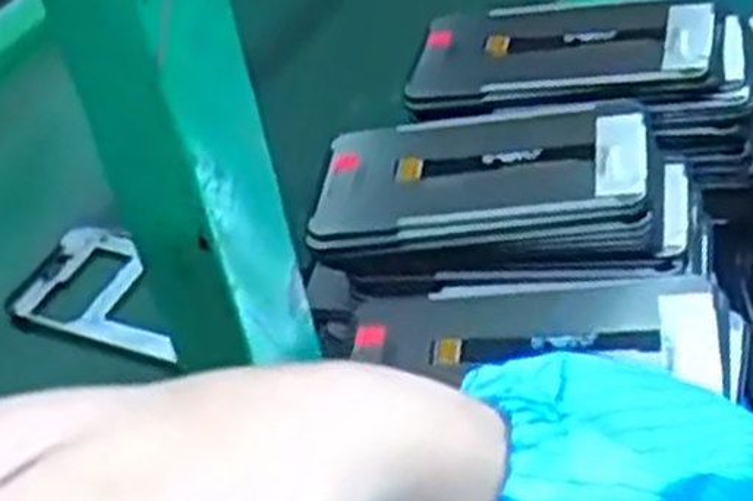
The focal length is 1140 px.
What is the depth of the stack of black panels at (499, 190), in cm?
53.0
